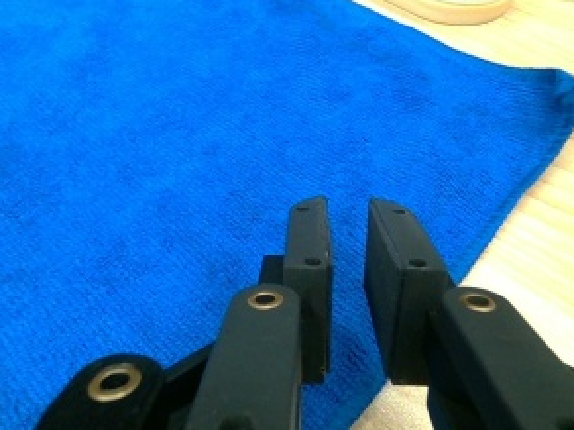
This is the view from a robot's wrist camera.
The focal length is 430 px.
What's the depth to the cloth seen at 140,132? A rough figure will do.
about 18 cm
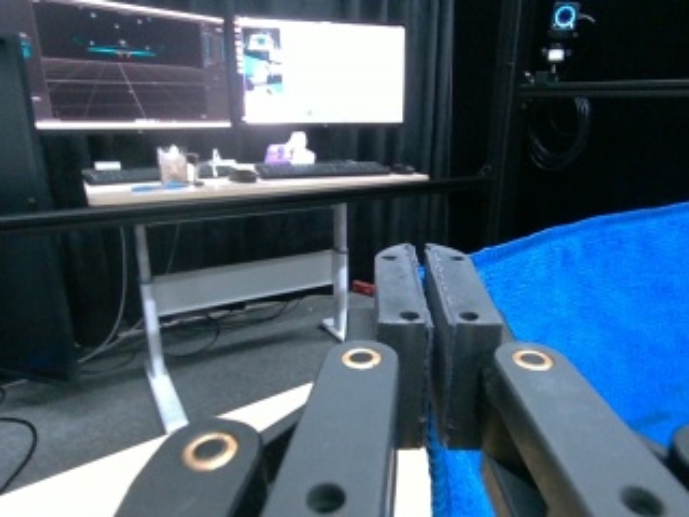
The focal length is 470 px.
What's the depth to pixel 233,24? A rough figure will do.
about 154 cm
